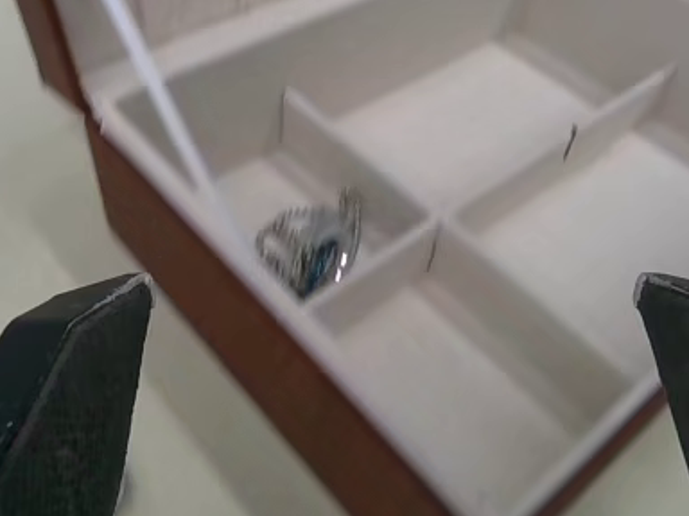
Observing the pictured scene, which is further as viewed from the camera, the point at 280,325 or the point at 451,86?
the point at 451,86

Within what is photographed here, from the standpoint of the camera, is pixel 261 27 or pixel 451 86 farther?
pixel 451 86

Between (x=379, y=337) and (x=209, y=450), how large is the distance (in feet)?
0.201

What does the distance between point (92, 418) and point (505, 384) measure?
0.165 m

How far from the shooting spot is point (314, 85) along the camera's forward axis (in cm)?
26.3

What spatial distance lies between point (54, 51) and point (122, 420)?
151 mm

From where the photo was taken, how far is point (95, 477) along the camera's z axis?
80 millimetres

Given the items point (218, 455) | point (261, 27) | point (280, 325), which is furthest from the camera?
point (261, 27)

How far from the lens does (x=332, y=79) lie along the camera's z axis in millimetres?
268

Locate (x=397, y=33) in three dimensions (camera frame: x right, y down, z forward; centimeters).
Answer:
(2.1, -8.9, 27.7)

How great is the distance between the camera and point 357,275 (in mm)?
207

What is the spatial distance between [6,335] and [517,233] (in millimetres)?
207

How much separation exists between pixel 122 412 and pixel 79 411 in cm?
1.7

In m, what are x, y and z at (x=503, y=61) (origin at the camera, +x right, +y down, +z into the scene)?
(0.073, -0.091, 0.325)

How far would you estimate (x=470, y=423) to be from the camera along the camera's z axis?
0.213 metres

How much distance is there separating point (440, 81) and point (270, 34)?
3.91 inches

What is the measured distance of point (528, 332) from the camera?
8.54 inches

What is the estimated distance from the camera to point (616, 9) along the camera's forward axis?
29.7 cm

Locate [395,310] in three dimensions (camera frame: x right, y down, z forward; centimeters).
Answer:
(1.6, 1.7, 23.0)

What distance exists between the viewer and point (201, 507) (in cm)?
19.3

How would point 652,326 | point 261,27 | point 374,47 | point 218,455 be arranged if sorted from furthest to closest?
point 374,47
point 261,27
point 218,455
point 652,326

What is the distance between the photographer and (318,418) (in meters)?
0.176

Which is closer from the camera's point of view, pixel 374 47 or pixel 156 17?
pixel 156 17
